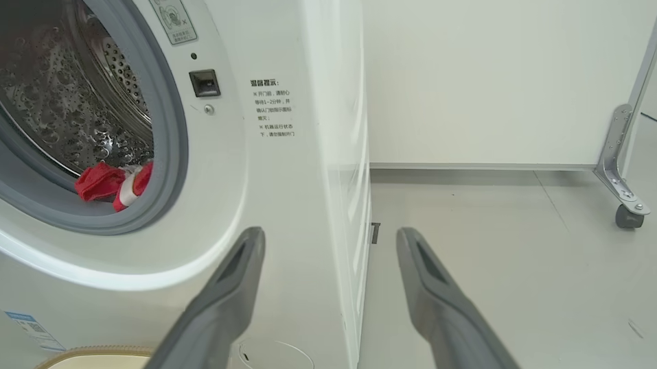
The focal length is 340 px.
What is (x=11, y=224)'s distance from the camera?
387 millimetres

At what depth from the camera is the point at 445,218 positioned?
79.2 cm

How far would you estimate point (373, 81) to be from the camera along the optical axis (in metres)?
0.779

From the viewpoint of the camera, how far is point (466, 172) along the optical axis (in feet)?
3.127

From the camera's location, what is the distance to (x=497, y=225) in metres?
0.760

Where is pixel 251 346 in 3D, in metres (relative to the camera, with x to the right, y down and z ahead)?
(-0.099, 0.208, 0.418)

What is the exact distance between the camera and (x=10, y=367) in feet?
1.760

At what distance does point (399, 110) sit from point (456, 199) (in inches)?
10.35

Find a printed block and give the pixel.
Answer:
(274, 107)

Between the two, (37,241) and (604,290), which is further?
(604,290)

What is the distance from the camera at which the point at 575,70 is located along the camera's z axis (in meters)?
0.701

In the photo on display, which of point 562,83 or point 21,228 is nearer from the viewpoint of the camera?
point 21,228

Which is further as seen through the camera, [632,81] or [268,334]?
[632,81]

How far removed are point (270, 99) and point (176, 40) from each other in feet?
0.270

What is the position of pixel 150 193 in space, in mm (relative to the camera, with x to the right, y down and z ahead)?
(-174, 9, 322)

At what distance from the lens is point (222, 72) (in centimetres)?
25.4

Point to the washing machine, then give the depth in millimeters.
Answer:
(290, 248), 317 millimeters

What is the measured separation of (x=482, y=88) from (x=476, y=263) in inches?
14.79

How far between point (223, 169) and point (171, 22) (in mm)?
119
